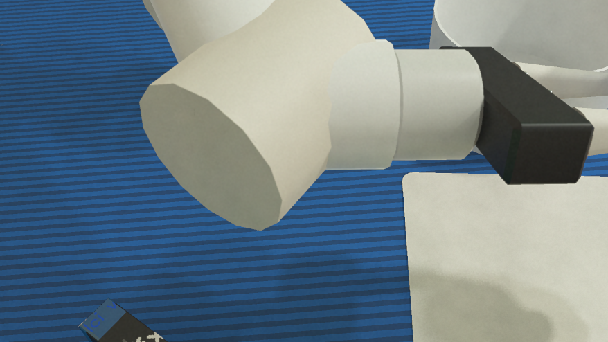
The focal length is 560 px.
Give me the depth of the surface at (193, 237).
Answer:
~538 millimetres
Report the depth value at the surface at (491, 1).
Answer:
~661 millimetres
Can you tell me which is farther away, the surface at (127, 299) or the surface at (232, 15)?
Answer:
the surface at (127, 299)
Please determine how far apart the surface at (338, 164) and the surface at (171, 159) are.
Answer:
~98 millimetres
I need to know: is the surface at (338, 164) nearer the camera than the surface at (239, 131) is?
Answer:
no
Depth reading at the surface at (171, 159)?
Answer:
~332 millimetres
